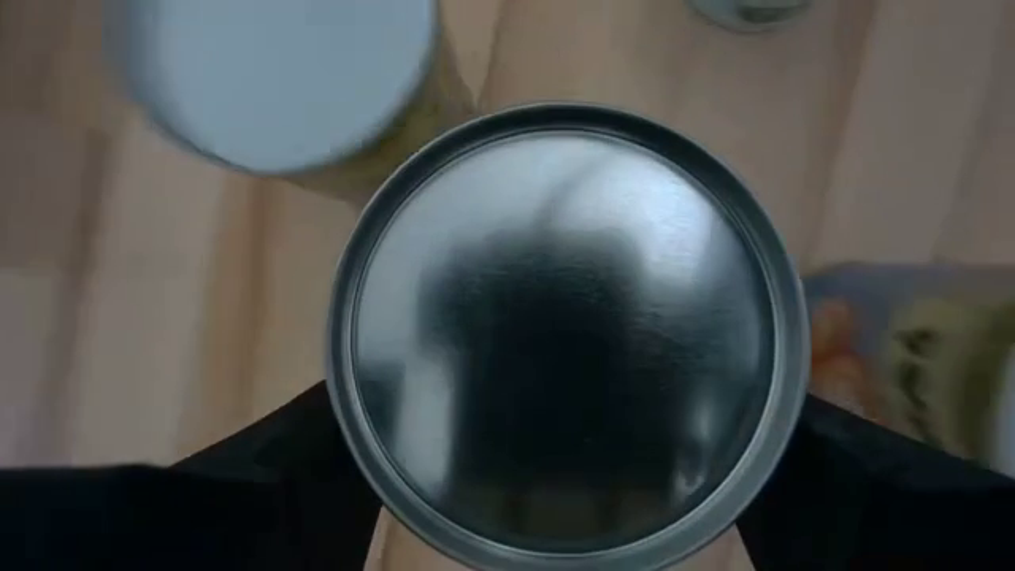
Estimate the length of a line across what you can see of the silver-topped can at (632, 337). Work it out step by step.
True size: about 6.6 cm
Edge pixels: (329, 337), (804, 337)
Size in the image = 804 - 329 = 475 px
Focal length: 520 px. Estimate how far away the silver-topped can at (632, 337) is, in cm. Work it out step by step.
Depth = focal length * true size / size in the image = 520 * 6.6 / 475 = 7.2 cm
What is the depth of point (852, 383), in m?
0.156
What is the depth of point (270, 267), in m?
0.203
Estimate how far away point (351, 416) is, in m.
0.071
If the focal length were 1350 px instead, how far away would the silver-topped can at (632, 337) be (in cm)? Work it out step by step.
Depth = focal length * true size / size in the image = 1350 * 6.6 / 475 = 18.8 cm
